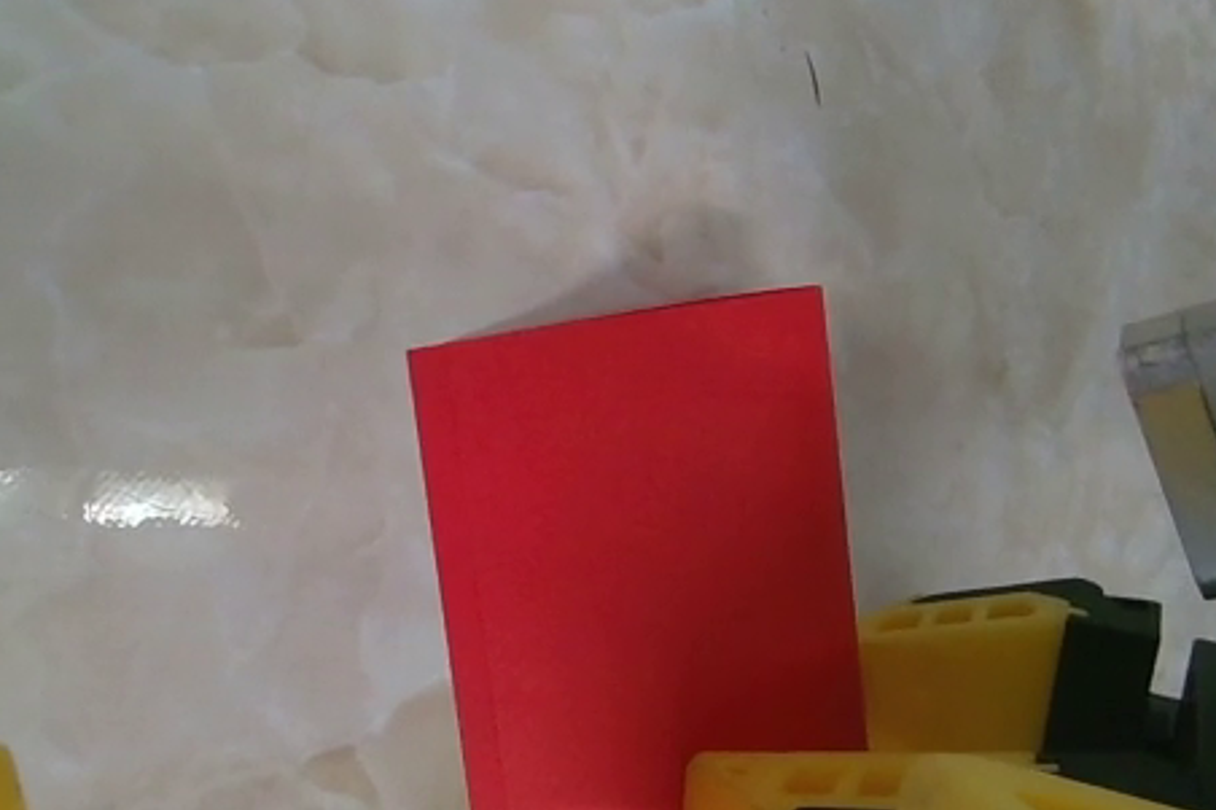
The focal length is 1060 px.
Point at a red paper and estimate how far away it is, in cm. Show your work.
Location: (636, 472)
Opposite edges: (459, 710), (857, 663)
Apparent span = sqrt((857 - 459)^2 + (710 - 663)^2) = 401 px
Real span: about 7.1 cm
Depth = focal length * real span / apparent span = 1060 * 7.1 / 401 = 18.8 cm
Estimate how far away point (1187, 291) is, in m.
0.398
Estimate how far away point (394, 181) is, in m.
0.173
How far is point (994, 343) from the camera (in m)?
0.303
